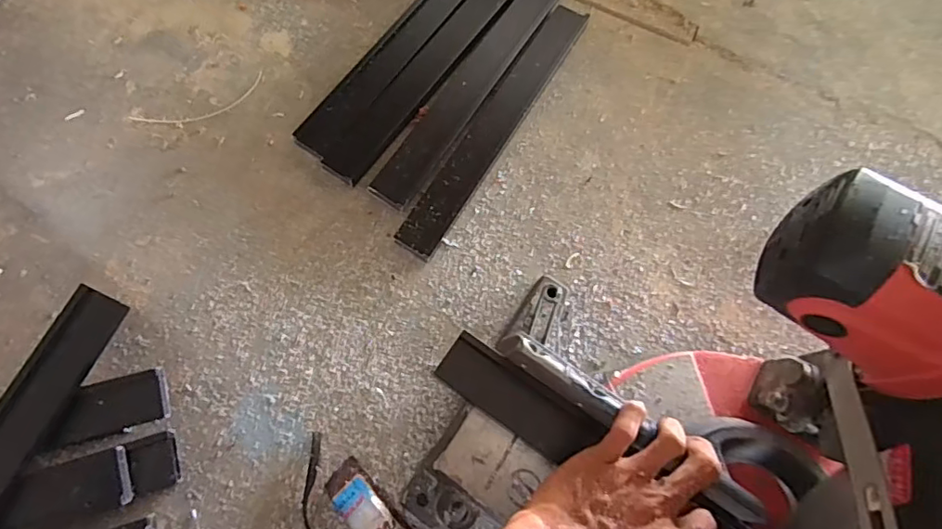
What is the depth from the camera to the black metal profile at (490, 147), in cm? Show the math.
Edges: (571, 9), (410, 249)
True span parallel to the image plane ≈ 34.1 cm
Span in the image = √((571 - 410)² + (249 - 9)²) = 289 px
Focal length ≈ 550 px
Depth = focal length × true span / span in the image = 550 × 34.1 / 289 = 64.9 cm
